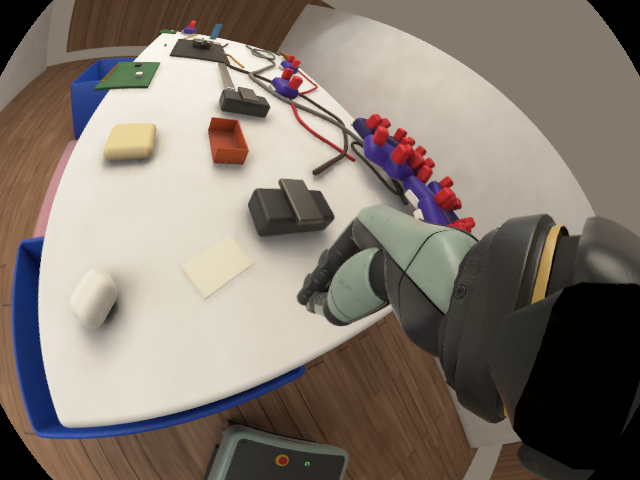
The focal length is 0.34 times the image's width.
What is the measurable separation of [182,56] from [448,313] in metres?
1.15

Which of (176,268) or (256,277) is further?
(256,277)

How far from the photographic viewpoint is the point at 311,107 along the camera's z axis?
2.702 feet

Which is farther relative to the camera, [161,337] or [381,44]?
[381,44]

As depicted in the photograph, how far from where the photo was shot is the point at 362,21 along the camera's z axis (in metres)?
1.47

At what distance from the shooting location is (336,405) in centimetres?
89.7

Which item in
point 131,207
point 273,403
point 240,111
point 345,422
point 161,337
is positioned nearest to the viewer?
point 161,337

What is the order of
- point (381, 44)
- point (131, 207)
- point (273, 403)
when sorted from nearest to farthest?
point (131, 207) < point (273, 403) < point (381, 44)

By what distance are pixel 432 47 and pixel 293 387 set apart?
8.201 feet

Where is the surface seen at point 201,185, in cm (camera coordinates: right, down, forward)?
(-19.9, -9.1, 31.8)

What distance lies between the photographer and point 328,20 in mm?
1791

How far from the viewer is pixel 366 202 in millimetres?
574

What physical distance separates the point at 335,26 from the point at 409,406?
12.629ft

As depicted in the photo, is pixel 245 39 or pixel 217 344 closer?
pixel 217 344

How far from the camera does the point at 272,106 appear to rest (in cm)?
63.3

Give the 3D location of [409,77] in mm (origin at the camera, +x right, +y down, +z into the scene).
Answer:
(737, -1338, 1323)

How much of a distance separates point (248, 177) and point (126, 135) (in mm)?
261

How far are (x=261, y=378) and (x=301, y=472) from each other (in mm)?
682

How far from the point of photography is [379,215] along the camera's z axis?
0.11 metres

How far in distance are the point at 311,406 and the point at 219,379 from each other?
0.93 metres

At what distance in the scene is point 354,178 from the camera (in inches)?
24.34

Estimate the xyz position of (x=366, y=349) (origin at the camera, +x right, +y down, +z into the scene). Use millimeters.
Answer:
(286, 674, 1196)

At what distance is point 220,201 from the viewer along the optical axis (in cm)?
32.4
